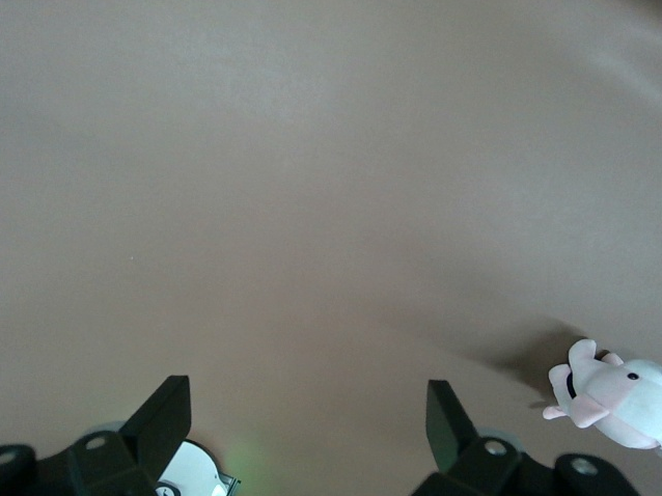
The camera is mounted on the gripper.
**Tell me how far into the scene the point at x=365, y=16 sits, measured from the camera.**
0.549 m

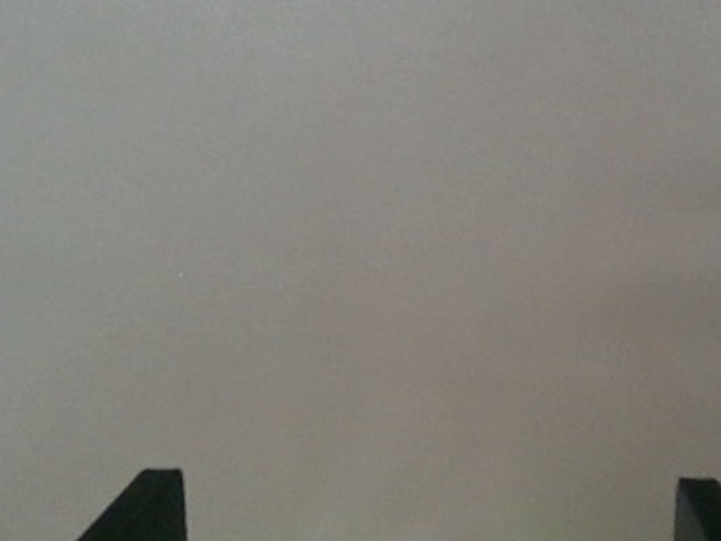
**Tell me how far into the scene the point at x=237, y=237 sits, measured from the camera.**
0.678 m

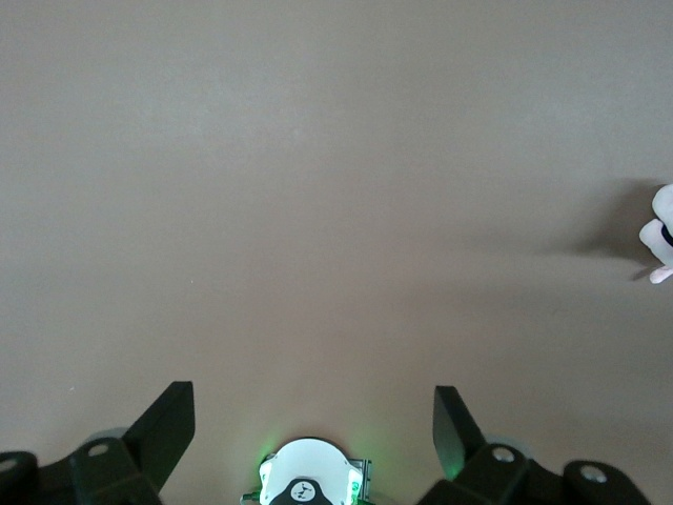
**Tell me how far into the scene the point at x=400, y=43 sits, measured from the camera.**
0.565 m

